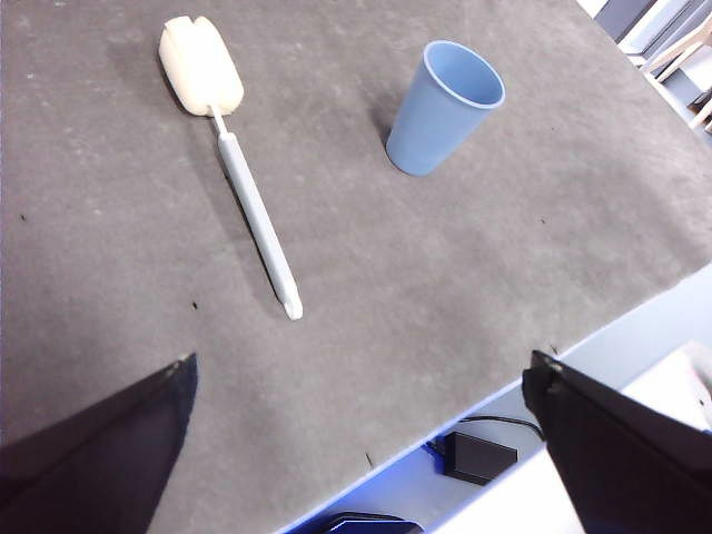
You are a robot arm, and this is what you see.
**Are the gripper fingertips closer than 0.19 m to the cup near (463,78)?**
No.

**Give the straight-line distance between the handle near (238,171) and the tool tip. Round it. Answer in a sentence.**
The fingertips are 0.31 m from the handle near (238,171).

